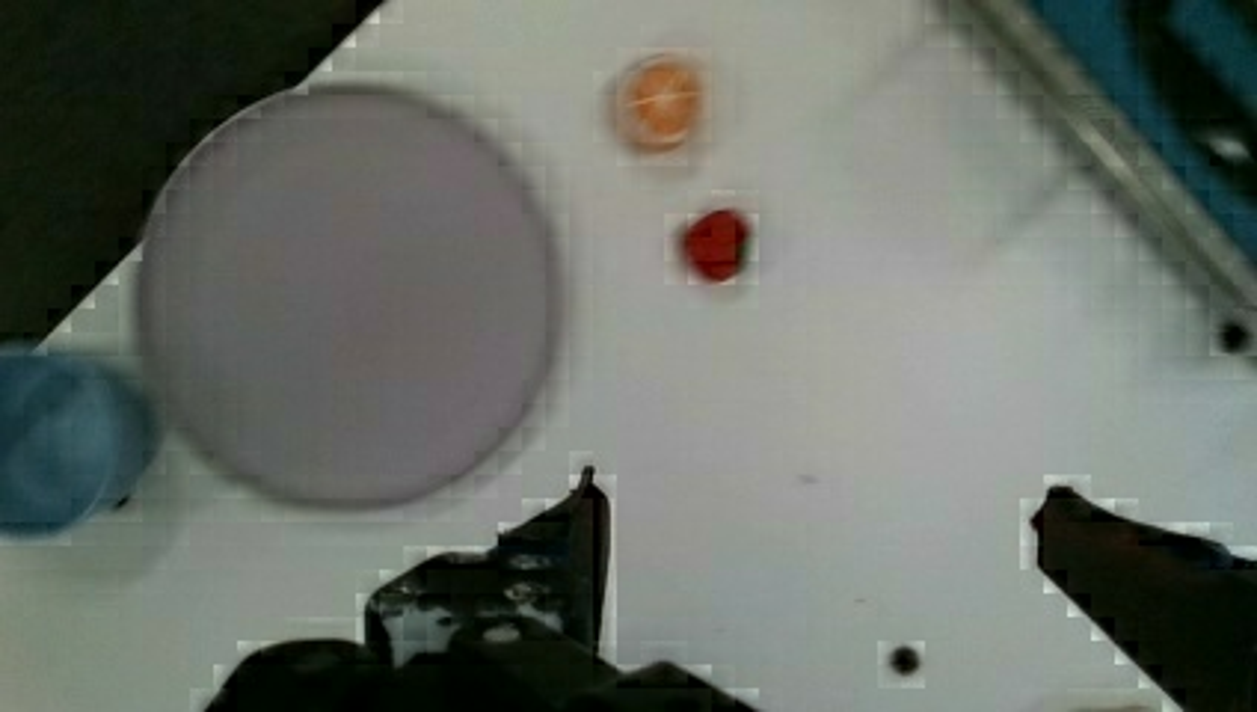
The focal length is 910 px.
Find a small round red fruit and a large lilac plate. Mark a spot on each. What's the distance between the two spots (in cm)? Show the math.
Small round red fruit: at (718, 247), depth ~ 54.3 cm
Large lilac plate: at (351, 295), depth ~ 54.5 cm
Offset across the image ~ 22.1 cm
Depth offset = 54.5 - 54.3 = 0.2 cm
Straight-line distance = sqrt(offset across the image**2 + depth offset**2) = sqrt(22.1**2 + 0.2**2) = 22.1 cm
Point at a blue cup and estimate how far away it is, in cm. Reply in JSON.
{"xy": [60, 440], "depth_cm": 52.1}
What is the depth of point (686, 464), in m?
0.549
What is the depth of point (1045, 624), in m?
0.545
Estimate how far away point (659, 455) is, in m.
0.550
